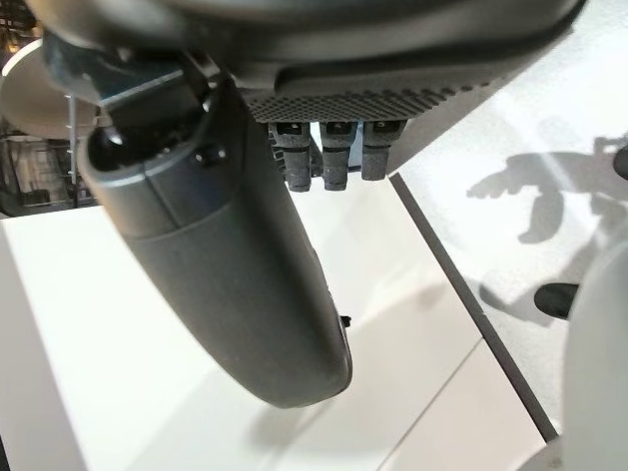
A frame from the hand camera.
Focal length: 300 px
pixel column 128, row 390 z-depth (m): 0.294
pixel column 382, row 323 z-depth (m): 0.568
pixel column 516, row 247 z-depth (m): 0.736
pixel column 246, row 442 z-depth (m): 0.332
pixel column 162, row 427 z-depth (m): 0.295
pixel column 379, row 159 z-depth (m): 0.181
